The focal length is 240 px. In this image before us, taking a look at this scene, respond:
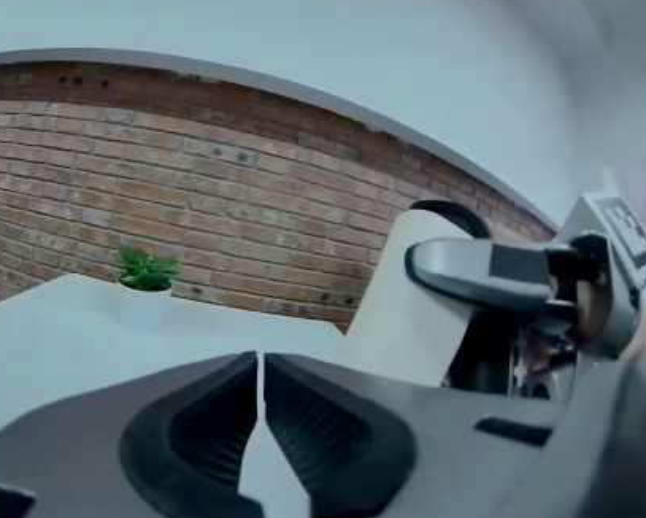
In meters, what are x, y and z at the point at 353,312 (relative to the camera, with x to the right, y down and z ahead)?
(0.122, 0.212, 0.976)

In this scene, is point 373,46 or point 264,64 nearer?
point 264,64

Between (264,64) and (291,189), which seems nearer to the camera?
(264,64)

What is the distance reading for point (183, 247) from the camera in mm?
685

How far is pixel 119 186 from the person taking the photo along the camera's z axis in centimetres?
56.6

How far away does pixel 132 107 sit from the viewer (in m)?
0.53

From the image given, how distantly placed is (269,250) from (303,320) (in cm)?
25.9

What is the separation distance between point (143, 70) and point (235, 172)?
1.652ft

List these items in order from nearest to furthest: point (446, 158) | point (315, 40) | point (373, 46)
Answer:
point (315, 40), point (373, 46), point (446, 158)

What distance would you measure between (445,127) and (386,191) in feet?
1.14

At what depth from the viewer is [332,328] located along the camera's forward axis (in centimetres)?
73.1

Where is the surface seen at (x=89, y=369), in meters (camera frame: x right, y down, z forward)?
(-0.324, 0.177, 0.232)

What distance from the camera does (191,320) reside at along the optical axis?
502 millimetres

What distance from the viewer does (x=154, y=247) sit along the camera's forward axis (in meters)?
0.65

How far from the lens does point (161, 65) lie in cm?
49.0

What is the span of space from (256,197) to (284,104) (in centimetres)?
35.2

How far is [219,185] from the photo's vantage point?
696 mm

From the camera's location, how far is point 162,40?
0.42 m

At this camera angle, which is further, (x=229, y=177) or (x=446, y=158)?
(x=446, y=158)

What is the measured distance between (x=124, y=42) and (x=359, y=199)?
958 mm

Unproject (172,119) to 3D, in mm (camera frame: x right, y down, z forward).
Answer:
(-470, -453, 594)

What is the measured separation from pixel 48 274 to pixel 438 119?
1.57 metres

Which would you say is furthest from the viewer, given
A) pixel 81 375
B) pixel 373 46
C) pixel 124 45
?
pixel 373 46
